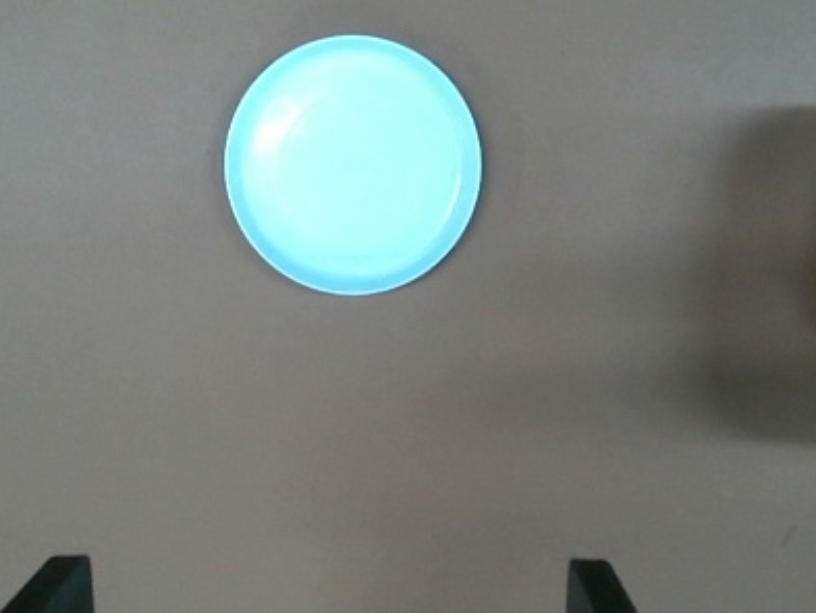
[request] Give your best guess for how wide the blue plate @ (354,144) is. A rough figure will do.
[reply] About 18 centimeters
